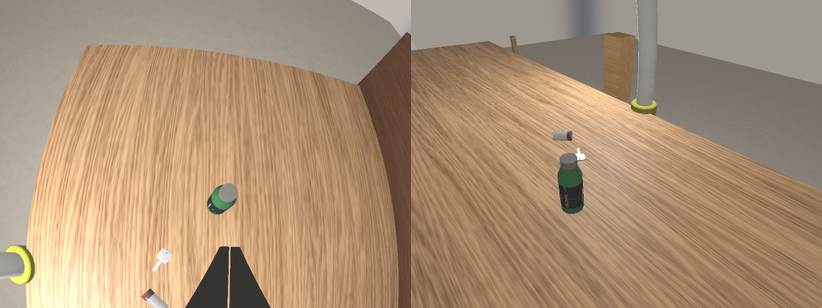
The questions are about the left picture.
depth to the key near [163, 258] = 40.7 cm
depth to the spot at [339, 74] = 199.1 cm
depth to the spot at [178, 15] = 198.1 cm
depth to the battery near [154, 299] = 35.3 cm
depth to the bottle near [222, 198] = 35.9 cm
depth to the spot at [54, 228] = 39.7 cm
